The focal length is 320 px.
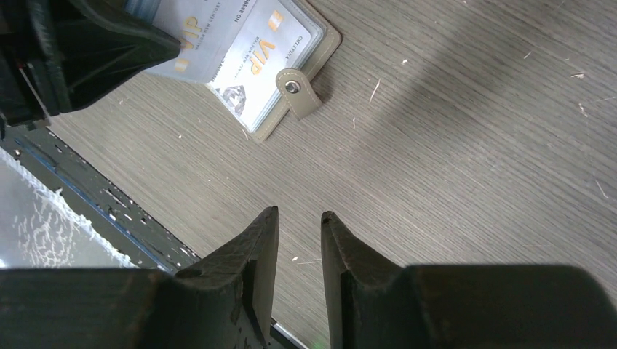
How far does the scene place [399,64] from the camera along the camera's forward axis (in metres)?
0.19

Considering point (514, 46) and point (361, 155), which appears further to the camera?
point (361, 155)

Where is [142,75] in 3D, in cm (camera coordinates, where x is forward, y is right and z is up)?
(28.9, -14.9, 9.5)

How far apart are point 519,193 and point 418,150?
0.07m

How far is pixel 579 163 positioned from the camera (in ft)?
0.57

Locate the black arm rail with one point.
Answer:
[62, 62]

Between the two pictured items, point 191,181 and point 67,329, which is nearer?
point 67,329

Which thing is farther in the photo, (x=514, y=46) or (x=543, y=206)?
(x=543, y=206)

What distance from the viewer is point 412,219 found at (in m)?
0.23

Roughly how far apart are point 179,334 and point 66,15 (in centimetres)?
15.8

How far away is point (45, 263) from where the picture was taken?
1.869ft

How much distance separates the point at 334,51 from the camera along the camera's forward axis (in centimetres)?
20.6

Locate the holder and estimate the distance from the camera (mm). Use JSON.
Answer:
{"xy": [251, 58], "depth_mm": 221}

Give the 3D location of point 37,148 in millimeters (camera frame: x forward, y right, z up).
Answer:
(425, -365, 41)

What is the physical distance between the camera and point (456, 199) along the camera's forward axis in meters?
0.21

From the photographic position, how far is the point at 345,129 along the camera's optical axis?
0.22 m

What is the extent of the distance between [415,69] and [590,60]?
0.08 m

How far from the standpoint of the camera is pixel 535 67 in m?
0.16

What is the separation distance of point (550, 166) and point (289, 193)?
180 millimetres
